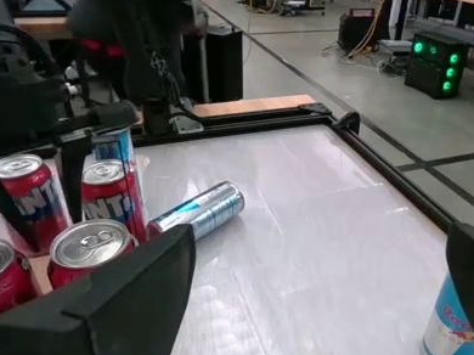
If you removed whichever of the slim blue-and-silver can located at (450, 347) or the silver-topped can located at (94, 241) is further right in the image, which would remain?
the silver-topped can

Which side of the silver-topped can located at (94, 241), right or left as the camera sees it, would you poke so that it slides closer to the slim blue-and-silver can located at (450, 347)?
left

Trimming the image from the bottom edge upward, which of the slim blue-and-silver can located at (450, 347) or the silver-topped can located at (94, 241) stays visible longer?
the silver-topped can

Sweeping a ruler's edge bottom-to-top across the picture, which object does it meet first, the silver-topped can located at (94, 241) or the slim blue-and-silver can located at (450, 347)?
the slim blue-and-silver can

